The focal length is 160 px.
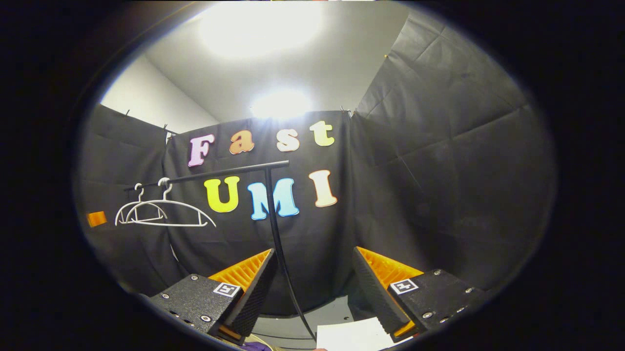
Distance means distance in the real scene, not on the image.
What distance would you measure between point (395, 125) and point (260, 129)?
1189mm

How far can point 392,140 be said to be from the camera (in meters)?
0.73

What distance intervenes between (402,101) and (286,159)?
1.01 m

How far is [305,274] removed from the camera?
103.1cm

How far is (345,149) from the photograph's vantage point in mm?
1369

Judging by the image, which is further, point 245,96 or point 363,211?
point 245,96

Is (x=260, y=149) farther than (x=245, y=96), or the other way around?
(x=245, y=96)

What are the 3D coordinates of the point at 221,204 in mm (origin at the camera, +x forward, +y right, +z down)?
(1140, -767, 245)

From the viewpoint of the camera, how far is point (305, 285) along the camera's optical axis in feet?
3.29

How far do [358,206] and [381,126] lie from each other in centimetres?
68.5

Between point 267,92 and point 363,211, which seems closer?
point 363,211

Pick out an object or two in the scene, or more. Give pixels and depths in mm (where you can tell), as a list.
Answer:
- rail post (276, 234): 386 mm
- white sheet (351, 336)

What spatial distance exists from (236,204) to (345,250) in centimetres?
100.3

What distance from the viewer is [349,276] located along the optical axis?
1121 mm

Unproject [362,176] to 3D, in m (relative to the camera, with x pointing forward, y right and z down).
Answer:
(1.175, 0.384, -0.022)

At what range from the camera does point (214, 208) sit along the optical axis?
1.12 meters

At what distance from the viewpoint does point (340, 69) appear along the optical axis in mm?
2281

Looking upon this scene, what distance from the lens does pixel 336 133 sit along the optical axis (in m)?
1.42
